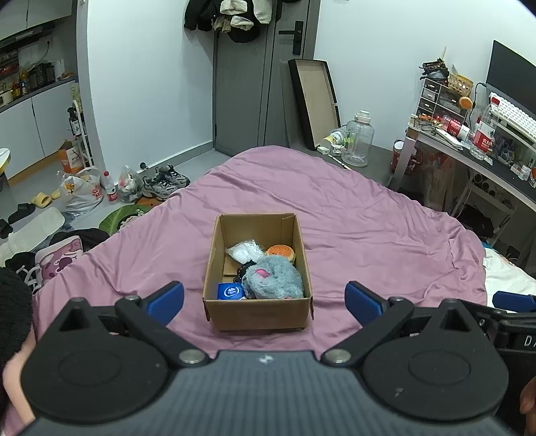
(1) Scanning the picture right to left like Arabic text, which would you reach first, the grey plush toy or the bottle at pixel [109, 185]?
1) the bottle 2) the grey plush toy
Solution: 2
(2) Keeping the bottle at pixel [109, 185] visible while masking the grey plush toy, from which side of the image should a card slide in: right or left?
1) right 2) left
Solution: 1
(3) Would `dist(the bottle at pixel [109, 185]) < dist(the grey plush toy)` evaluate to true, with dist measured from the camera?
1) yes 2) no
Solution: 2
(4) If the arm drove the camera straight at either of the bottle at pixel [109, 185] or the grey plush toy at the same speed, which would leave less time to stop before impact?
1) the bottle 2) the grey plush toy
Solution: 2
